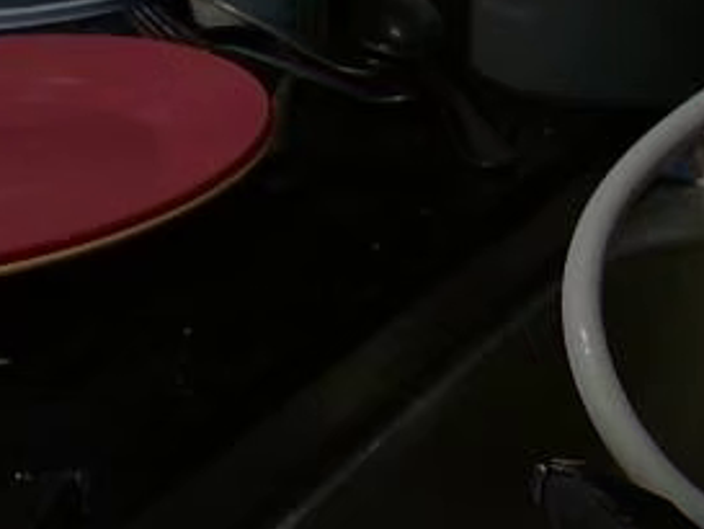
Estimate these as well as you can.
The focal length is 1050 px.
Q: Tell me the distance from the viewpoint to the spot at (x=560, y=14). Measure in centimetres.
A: About 39.4 cm.
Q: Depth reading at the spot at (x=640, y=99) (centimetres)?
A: About 39.6 cm.
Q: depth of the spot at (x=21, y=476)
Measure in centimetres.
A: About 21.2 cm.
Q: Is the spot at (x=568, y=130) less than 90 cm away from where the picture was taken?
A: Yes.
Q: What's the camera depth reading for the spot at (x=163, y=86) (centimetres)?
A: About 38.1 cm.
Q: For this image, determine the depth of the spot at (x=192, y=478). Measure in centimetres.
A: About 22.1 cm.
